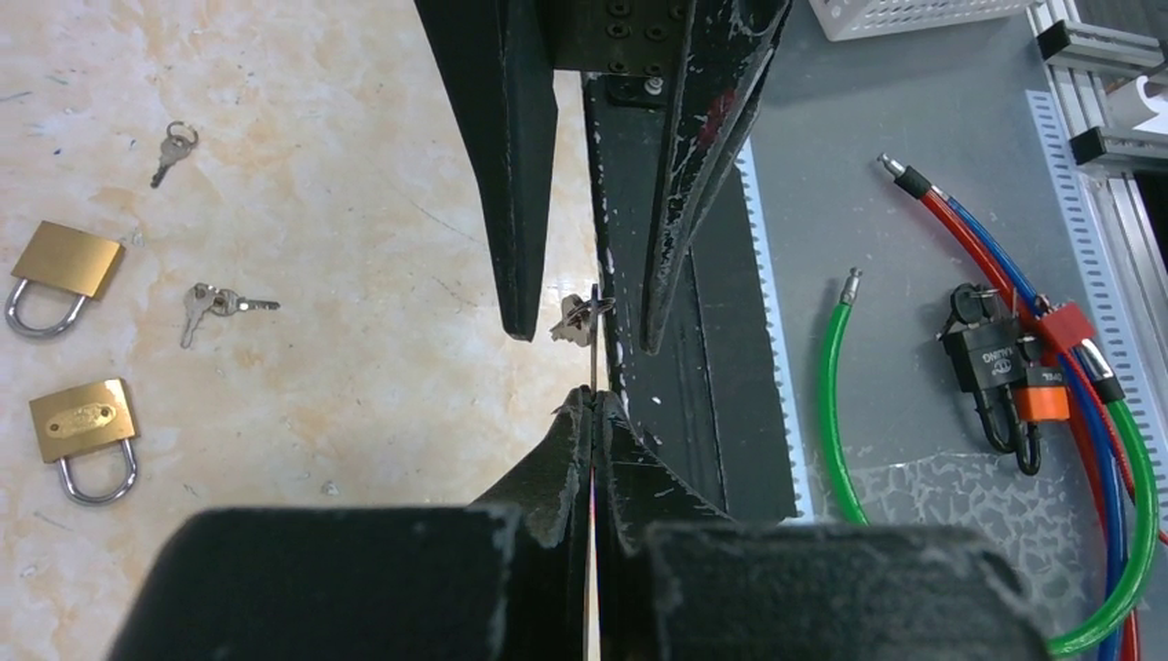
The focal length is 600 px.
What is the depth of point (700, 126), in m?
0.116
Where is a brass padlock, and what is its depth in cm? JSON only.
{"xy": [70, 258], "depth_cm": 29.8}
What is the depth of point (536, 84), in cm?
13.7
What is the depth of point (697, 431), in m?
0.389
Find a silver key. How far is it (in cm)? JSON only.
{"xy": [200, 295], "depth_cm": 32.1}
